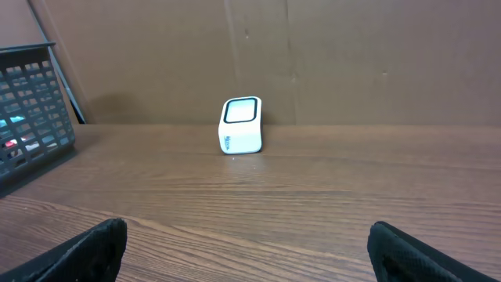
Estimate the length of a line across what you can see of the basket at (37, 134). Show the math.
Actual size ~ 26.6 cm
Edge pixels: (37, 44), (37, 163)
Size in the image = 163 - 44 = 119 px
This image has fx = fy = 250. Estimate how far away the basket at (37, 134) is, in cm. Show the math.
Depth = focal length * actual size / size in the image = 250 * 26.6 / 119 = 55.9 cm
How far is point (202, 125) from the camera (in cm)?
74.3
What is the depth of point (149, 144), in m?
0.672
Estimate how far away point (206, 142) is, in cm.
63.2
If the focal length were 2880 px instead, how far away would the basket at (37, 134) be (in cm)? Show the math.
Depth = focal length * actual size / size in the image = 2880 * 26.6 / 119 = 643.8 cm
